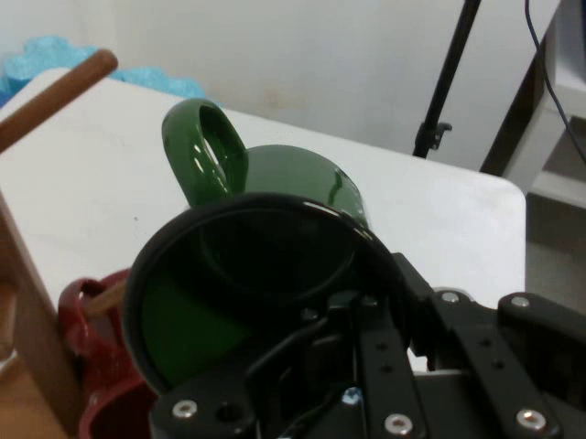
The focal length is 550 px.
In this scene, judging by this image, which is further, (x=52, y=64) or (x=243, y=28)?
(x=243, y=28)

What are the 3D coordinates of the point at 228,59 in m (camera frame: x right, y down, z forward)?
(-0.126, -0.310, 1.080)

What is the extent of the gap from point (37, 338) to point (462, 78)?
0.882 m

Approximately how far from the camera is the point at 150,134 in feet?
2.036

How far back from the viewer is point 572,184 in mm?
1140

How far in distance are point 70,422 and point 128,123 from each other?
1.175 ft

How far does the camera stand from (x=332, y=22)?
98.1 centimetres

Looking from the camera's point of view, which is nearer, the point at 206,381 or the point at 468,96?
the point at 206,381

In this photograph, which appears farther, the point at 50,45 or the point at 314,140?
the point at 50,45

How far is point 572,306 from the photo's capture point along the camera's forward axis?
3.981 feet

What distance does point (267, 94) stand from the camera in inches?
43.94

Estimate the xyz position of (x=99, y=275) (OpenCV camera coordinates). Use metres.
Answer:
(-0.171, 0.050, 0.492)

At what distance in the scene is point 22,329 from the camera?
27.8cm

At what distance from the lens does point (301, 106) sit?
1.121 meters

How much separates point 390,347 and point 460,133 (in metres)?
1.022

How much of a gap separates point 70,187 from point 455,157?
0.798 m

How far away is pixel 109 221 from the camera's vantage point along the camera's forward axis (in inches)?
20.96

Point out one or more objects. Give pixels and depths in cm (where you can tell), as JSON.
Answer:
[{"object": "wooden peg", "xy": [55, 96], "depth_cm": 20.3}, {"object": "green mug", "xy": [275, 237]}]
